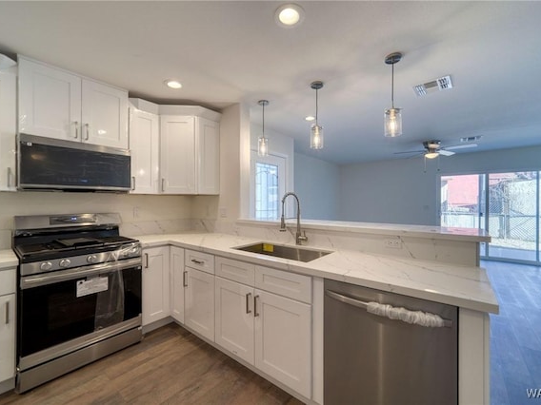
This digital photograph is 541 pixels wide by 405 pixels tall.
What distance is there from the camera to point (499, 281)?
13.3 ft

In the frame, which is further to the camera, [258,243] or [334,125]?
[334,125]

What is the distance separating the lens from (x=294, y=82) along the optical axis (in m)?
2.31

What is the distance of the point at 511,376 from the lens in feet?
6.04

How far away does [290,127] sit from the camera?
3.89 meters

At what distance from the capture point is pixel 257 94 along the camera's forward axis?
260 centimetres

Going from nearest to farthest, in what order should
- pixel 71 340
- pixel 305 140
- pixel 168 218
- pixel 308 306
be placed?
1. pixel 308 306
2. pixel 71 340
3. pixel 168 218
4. pixel 305 140

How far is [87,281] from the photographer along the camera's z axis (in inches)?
76.6

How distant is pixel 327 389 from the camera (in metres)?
1.44

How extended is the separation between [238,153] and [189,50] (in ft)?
3.95

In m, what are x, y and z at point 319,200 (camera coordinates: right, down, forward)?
(1.36, -0.06, 6.58)

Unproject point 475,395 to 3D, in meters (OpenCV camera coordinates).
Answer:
(0.89, 0.83, 1.01)

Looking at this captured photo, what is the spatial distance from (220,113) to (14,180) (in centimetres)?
200

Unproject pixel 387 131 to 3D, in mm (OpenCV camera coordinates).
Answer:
(912, -552, 1844)

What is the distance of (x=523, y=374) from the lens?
1.85m

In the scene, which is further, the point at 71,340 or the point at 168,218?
the point at 168,218

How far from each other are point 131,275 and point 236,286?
3.43 ft

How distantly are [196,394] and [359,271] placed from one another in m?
1.43

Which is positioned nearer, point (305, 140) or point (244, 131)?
point (244, 131)

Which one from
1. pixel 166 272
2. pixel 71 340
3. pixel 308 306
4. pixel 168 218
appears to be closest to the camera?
pixel 308 306

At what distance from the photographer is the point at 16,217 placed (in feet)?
6.80

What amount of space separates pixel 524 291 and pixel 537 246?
7.84ft

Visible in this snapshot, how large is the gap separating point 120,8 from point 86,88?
115 cm
